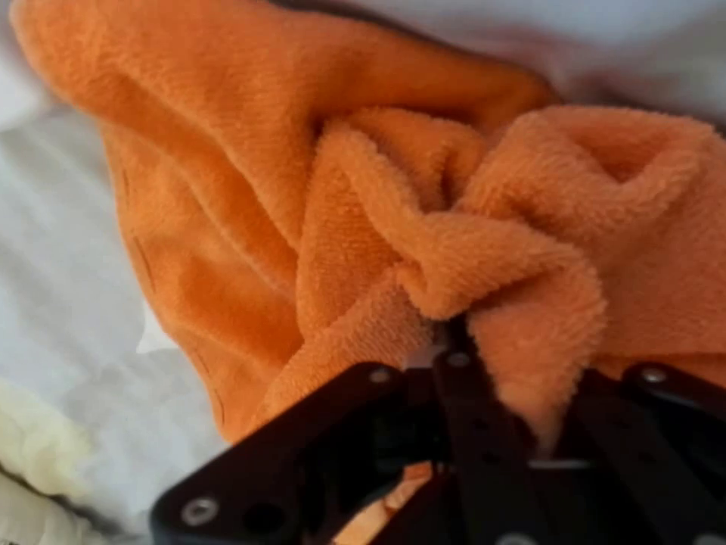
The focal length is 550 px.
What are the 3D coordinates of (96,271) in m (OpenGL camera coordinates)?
(-0.126, 0.001, -0.264)

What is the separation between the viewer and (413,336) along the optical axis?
5.36 inches

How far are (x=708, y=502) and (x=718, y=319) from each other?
0.241ft

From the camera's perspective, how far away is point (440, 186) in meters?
0.141

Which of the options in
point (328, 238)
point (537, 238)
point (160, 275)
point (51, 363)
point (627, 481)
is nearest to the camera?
point (627, 481)

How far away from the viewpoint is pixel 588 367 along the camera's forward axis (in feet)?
0.434

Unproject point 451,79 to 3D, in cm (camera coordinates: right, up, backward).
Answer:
(2.4, 5.2, -15.0)

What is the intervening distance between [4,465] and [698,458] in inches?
19.76

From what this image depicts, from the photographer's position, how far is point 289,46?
137mm

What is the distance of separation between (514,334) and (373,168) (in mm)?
51

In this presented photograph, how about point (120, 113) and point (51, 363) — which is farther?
point (51, 363)

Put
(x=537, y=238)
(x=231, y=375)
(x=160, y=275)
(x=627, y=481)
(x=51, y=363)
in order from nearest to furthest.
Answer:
(x=627, y=481) < (x=537, y=238) < (x=160, y=275) < (x=231, y=375) < (x=51, y=363)

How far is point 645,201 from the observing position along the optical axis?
0.401 ft

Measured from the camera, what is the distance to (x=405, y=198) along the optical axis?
13.1cm

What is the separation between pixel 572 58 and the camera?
0.472 feet

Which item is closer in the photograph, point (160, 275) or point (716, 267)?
point (716, 267)

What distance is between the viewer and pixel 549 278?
0.400ft

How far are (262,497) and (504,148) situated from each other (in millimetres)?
94

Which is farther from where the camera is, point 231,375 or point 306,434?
point 231,375

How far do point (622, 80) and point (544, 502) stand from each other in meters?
0.115

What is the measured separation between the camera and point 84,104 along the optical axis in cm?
15.0

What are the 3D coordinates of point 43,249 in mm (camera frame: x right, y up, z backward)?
(-148, 11, -258)

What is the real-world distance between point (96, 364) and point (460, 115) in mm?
264
